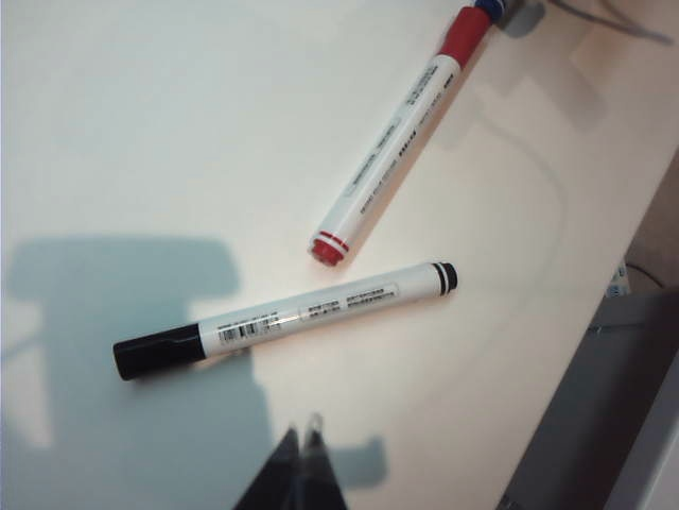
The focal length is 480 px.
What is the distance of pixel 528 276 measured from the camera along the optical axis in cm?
23.9

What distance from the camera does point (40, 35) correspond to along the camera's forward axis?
20.1 cm

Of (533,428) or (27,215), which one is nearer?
(27,215)

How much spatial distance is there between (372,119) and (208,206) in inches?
3.43

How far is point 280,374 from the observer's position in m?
0.207

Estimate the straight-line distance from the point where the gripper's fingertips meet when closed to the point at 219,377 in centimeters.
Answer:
11.6

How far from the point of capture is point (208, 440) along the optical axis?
0.648 ft

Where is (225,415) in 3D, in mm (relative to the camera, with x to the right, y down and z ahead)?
(-51, 66, 200)

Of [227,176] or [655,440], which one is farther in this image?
[655,440]

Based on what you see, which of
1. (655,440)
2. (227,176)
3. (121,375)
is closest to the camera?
(121,375)

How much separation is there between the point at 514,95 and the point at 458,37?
1.68 inches

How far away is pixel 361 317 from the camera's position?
0.713 feet

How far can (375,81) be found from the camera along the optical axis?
0.762 feet

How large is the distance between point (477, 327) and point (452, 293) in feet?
0.067

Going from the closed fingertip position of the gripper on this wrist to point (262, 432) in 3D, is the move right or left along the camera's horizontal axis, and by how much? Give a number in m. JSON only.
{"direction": "left", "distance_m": 0.027}

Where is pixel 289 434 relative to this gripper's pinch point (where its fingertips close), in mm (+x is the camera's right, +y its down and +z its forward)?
(-16, 37, 110)

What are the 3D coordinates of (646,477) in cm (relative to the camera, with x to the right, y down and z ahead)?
(16.0, 11.9, 25.9)

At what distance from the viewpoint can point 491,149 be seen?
0.242 meters

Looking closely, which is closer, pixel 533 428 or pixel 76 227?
pixel 76 227

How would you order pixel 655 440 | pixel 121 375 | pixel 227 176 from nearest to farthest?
pixel 121 375 → pixel 227 176 → pixel 655 440

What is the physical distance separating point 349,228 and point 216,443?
10.4cm

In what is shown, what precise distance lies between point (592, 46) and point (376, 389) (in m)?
0.217

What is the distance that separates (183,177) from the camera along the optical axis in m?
0.207

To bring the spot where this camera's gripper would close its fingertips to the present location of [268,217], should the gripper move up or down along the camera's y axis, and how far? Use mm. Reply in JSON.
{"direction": "up", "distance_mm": 55}

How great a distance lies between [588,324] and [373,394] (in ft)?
0.381

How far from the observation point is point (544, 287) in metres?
0.240

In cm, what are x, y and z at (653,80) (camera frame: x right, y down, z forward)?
(17.0, -9.9, 27.0)
